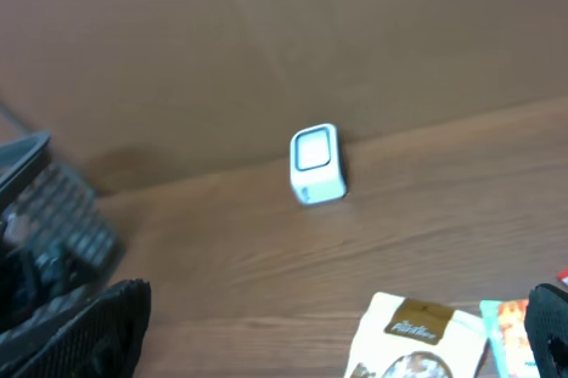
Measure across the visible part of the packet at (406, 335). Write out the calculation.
Real span: about 15.5 cm
Edge pixels: (355, 335), (484, 335)
Span in pixels = 484 - 355 = 129 px
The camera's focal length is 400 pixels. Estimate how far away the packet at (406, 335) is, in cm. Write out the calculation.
Distance from the camera = focal length * real span / span in pixels = 400 * 15.5 / 129 = 48.1 cm
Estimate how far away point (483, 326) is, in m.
0.454
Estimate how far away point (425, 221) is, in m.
0.602
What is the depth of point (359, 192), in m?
0.704
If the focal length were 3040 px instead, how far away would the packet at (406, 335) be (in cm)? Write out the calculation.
Distance from the camera = focal length * real span / span in pixels = 3040 * 15.5 / 129 = 365.3 cm
